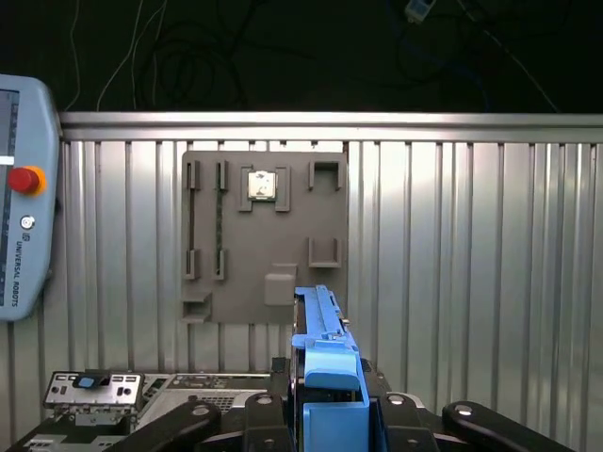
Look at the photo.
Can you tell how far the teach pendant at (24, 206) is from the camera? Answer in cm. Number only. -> 44.2
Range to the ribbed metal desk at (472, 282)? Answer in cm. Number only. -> 48.1
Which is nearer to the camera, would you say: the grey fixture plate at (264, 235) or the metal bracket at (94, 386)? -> metal bracket
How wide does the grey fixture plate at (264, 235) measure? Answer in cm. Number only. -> 20.7
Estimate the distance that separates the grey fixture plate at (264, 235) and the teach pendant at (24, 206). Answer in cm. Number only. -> 29.0
